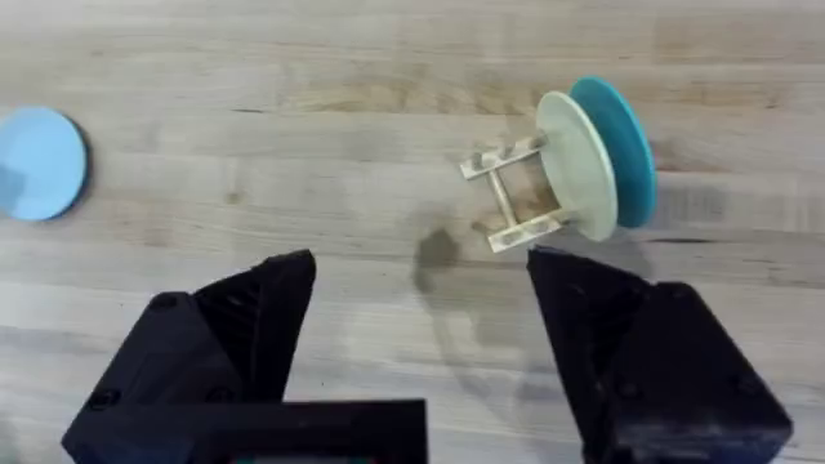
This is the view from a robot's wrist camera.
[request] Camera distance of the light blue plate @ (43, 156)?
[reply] Roughly 47.7 cm
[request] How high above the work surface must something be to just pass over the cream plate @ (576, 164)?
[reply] Roughly 11.5 cm
